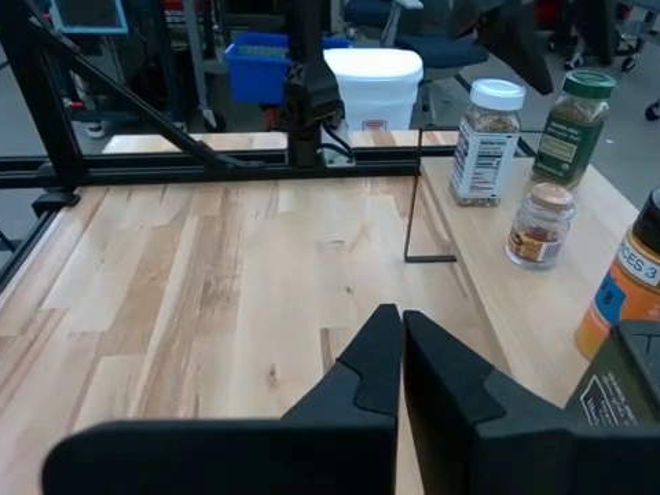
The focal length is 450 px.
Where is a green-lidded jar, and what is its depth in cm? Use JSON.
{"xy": [579, 110], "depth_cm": 41.2}
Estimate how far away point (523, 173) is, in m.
0.48
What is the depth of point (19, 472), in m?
0.36
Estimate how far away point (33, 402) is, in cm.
40.8
